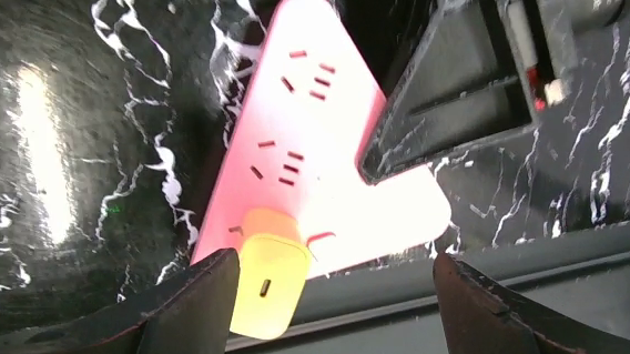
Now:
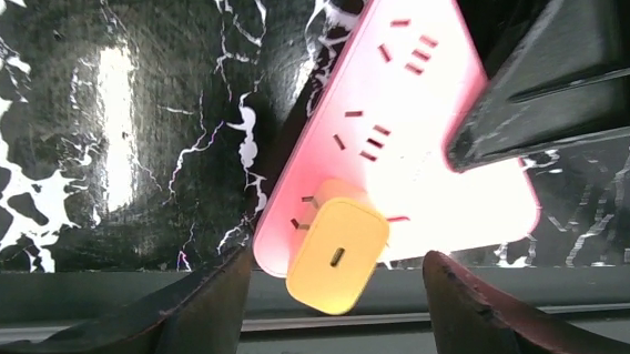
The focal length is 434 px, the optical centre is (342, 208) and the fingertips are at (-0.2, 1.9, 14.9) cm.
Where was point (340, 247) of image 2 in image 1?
[266, 278]
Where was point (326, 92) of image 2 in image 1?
[239, 124]
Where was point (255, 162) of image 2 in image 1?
[181, 198]
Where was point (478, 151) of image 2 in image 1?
[387, 164]
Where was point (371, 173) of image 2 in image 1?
[291, 197]
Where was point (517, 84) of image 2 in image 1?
[413, 100]
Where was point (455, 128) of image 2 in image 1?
[363, 145]
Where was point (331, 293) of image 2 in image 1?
[264, 321]
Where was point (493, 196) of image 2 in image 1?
[409, 202]
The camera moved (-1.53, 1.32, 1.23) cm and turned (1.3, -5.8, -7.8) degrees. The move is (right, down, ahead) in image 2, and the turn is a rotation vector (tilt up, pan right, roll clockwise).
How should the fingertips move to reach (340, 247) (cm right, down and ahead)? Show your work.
In image 1: (266, 278)
Lens distortion: small
With the camera's turn undone = (266, 278) rotated by (-1.3, 5.8, 7.8) degrees = (301, 279)
Disparity in x = 301 - 340 = -39 px
Pixels from centre = 301 - 342 = -41 px
Depth = (focal length * move right - pixels from centre * move ahead) / disparity = (434 * (-1.53) - (-41) * 1.23) / (-39) = (-664.02 - (-50.43)) / (-39) = -613.59 / (-39) = 15.7 cm
Right of the camera = (x - centre x) * depth / focal length = (340 - 342) * 15.7 / 434 = -0.1 cm
Down from the camera = (y - centre y) * depth / focal length = (247 - 208) * 15.7 / 434 = 1.4 cm
Offset = (right, down, depth) - fingertips = (-0.1, 1.4, 15.7) - (-0.2, 1.9, 14.9) = (0.1, -0.5, 0.8) cm
If I closed now, would that point be between the fingertips? maybe
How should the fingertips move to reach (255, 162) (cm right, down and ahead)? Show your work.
In image 1: (181, 198)
Lens distortion: small
With the camera's turn undone = (181, 198) rotated by (-1.3, 5.8, 7.8) degrees = (231, 190)
Disparity in y = 190 - 162 = 28 px
Pixels from centre = 190 - 208 = -18 px
Depth = (focal length * move down - pixels from centre * move ahead) / disparity = (434 * 1.32 - (-18) * 1.23) / 28 = (572.88 - (-22.14)) / 28 = 595.02 / 28 = 21.3 cm
Right of the camera = (x - centre x) * depth / focal length = (255 - 342) * 21.3 / 434 = -4.3 cm
Down from the camera = (y - centre y) * depth / focal length = (162 - 208) * 21.3 / 434 = -2.3 cm
Offset = (right, down, depth) - fingertips = (-4.3, -2.3, 21.3) - (-0.2, 1.9, 14.9) = (-4.1, -4.2, 6.4) cm
If I closed now, would that point be between the fingertips? no
